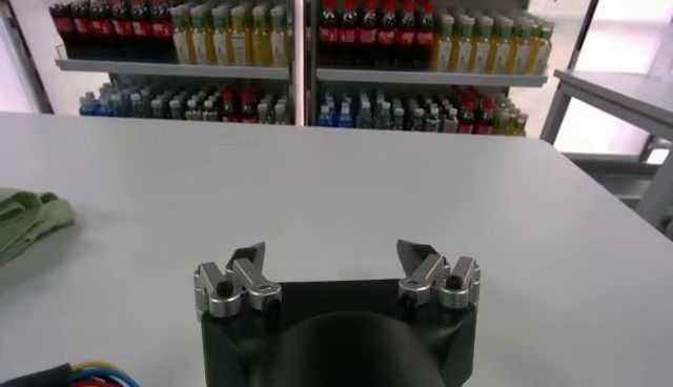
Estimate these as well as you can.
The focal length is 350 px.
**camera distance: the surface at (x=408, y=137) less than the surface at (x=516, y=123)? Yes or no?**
Yes.

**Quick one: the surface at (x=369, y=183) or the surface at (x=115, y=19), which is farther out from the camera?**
The surface at (x=115, y=19).

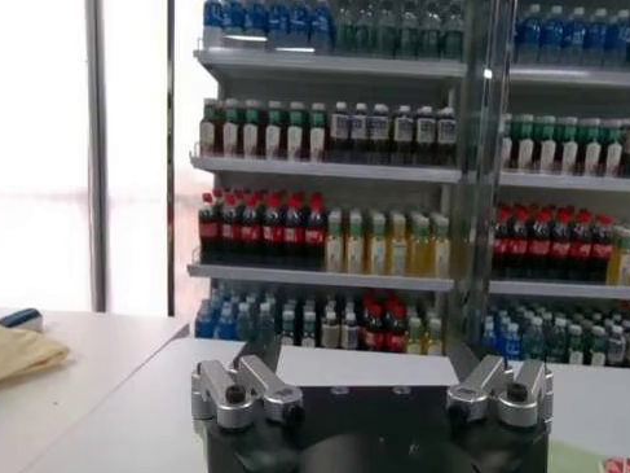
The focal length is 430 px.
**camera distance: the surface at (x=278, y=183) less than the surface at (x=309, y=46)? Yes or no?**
No.

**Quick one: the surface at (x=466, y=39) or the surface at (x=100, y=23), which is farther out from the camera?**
The surface at (x=100, y=23).

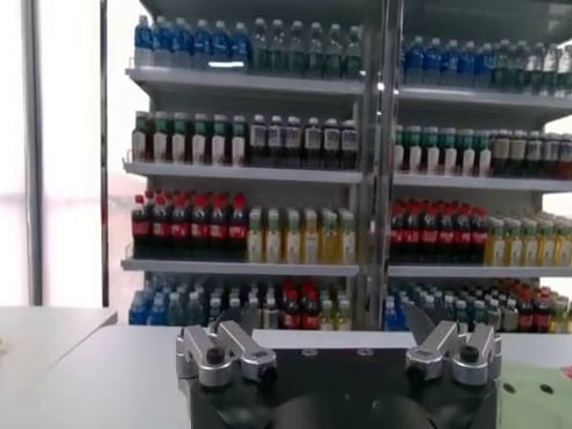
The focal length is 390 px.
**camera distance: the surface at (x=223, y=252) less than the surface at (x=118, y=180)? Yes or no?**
Yes.

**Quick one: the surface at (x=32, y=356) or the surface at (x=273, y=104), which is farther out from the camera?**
The surface at (x=273, y=104).

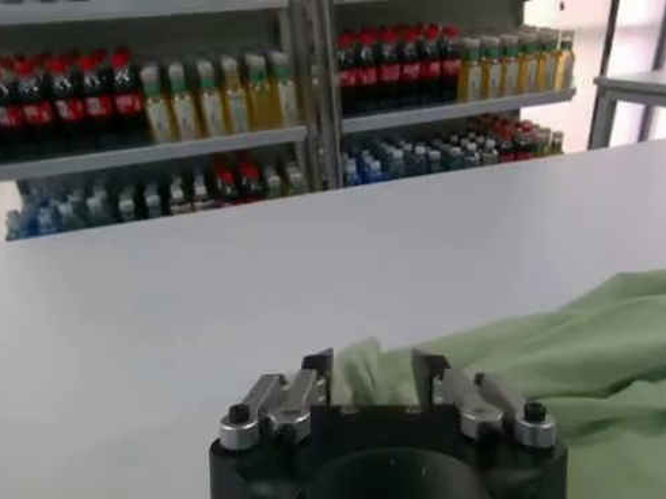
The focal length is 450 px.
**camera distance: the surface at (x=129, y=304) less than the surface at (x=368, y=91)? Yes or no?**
Yes.

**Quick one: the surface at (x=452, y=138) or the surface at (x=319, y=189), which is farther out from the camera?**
The surface at (x=452, y=138).

